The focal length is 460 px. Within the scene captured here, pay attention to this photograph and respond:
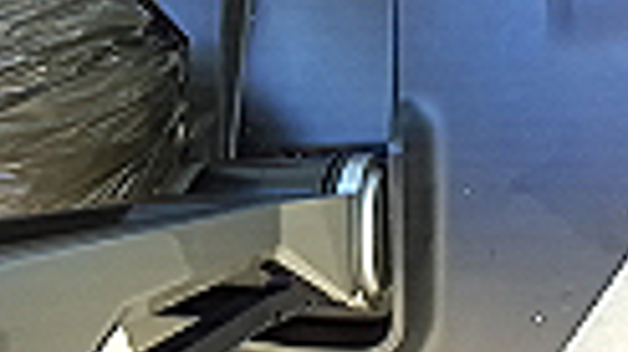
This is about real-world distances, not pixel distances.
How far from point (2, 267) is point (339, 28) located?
0.377m

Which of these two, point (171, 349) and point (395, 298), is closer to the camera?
point (171, 349)

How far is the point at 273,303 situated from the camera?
270 mm

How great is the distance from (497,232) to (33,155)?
0.331 meters

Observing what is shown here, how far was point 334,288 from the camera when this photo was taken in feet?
1.041

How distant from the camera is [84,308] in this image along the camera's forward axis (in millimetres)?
158

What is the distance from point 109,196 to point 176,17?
0.832 feet

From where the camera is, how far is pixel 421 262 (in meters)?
0.384

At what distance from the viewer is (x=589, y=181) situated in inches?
13.85

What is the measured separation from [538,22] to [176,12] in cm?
35.6

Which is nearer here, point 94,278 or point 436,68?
point 94,278

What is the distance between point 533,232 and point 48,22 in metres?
0.368

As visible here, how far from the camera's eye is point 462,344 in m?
0.372

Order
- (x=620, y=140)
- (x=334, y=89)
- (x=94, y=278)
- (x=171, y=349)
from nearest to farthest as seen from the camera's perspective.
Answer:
1. (x=94, y=278)
2. (x=171, y=349)
3. (x=620, y=140)
4. (x=334, y=89)

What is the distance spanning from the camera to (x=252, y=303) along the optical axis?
10.21 inches

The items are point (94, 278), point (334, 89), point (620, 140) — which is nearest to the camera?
point (94, 278)

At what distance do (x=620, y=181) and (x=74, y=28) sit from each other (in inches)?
15.68

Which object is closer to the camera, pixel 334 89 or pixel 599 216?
pixel 599 216

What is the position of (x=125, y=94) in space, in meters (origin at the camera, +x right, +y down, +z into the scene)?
(-0.125, -0.055, 0.316)

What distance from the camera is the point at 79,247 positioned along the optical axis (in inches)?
6.13

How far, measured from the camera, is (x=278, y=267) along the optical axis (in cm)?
27.6

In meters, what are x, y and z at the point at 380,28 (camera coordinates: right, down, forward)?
(0.063, -0.140, 0.432)

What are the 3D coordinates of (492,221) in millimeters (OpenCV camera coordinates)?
(147, 38, 371)
